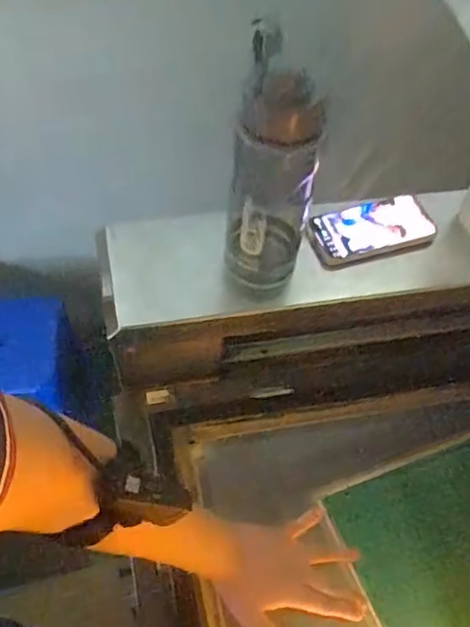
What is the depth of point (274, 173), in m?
0.543
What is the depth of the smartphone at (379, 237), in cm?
72.1
